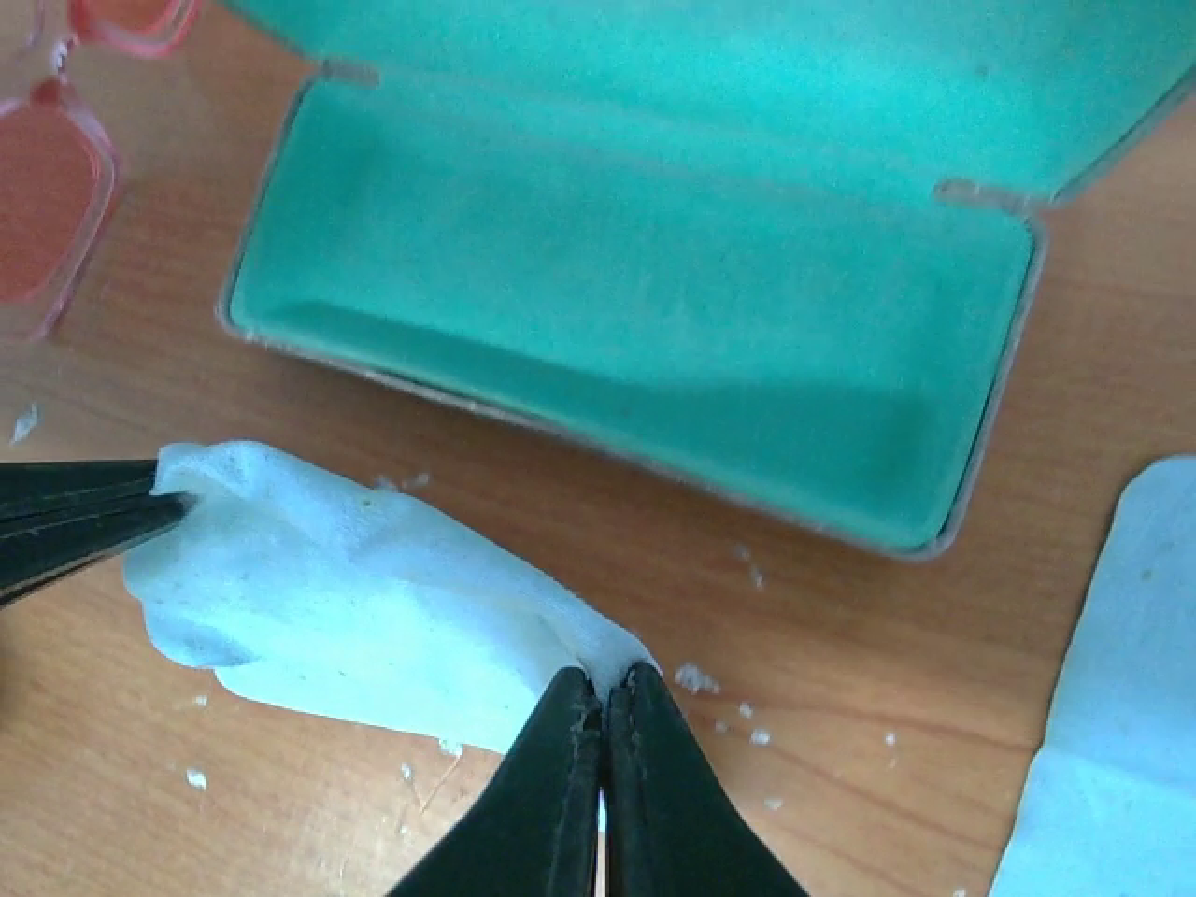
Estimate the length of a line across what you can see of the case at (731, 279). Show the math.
Physical span ≈ 16.5 cm
Edge pixels: (230, 279), (1034, 279)
Span in the image = 1034 - 230 = 804 px
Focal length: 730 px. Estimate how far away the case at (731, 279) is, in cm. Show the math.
Depth = focal length · physical span / span in the image = 730 · 16.5 / 804 = 15.0 cm
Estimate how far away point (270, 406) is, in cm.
18.1
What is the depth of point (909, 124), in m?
0.118
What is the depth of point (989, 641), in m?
0.136
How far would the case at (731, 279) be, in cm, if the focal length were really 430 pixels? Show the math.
Depth = focal length · physical span / span in the image = 430 · 16.5 / 804 = 8.8 cm
